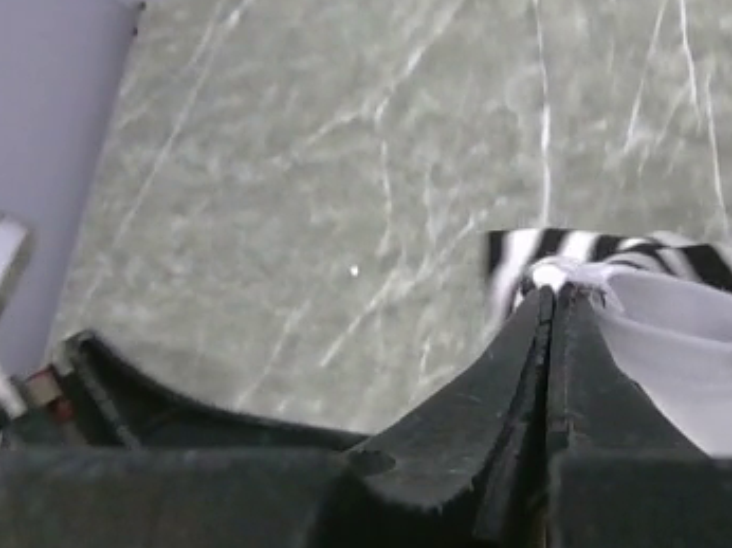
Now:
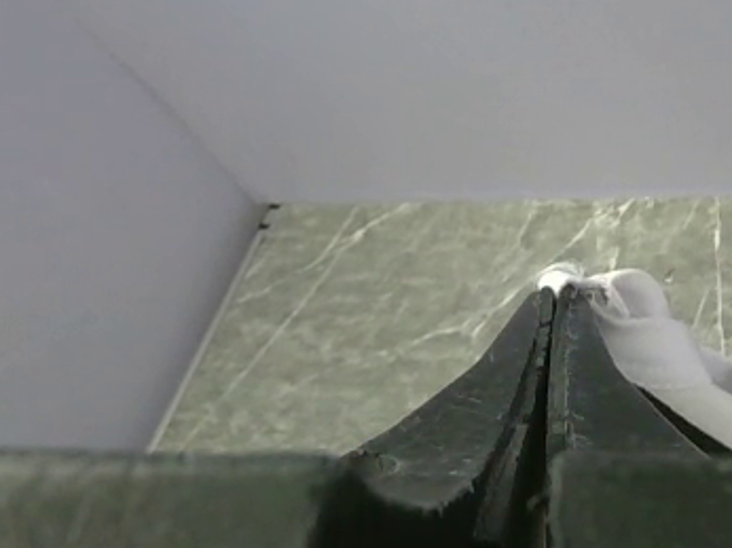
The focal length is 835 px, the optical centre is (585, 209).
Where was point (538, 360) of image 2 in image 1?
on the gripper
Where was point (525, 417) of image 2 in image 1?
on the gripper
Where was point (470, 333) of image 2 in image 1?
[373, 115]
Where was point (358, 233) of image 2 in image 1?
[233, 16]
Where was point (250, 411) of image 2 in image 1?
[144, 256]
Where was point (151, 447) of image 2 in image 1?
[56, 313]
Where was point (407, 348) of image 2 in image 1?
[302, 148]
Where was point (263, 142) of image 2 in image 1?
out of view
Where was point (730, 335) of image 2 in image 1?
[701, 55]
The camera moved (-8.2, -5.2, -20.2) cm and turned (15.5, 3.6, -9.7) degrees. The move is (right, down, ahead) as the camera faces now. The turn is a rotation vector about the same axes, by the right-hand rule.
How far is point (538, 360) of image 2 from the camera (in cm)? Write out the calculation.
Match in image 1: it moves with the camera, so can't triangulate
Depth ≈ 10.9 cm
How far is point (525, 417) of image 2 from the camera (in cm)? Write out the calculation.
Match in image 1: it moves with the camera, so can't triangulate
Depth ≈ 9.2 cm
